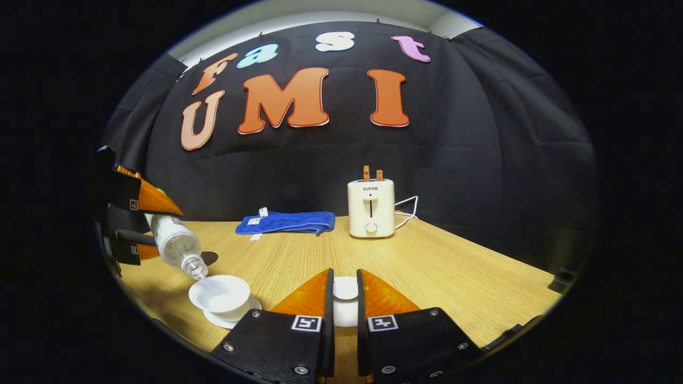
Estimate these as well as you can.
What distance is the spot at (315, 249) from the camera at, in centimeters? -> 39.9 centimeters
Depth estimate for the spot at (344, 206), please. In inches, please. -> 27.4 inches
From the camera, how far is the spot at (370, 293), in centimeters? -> 9.6 centimeters
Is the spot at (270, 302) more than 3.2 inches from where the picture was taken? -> yep
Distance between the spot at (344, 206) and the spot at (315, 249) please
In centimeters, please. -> 32.5 centimeters
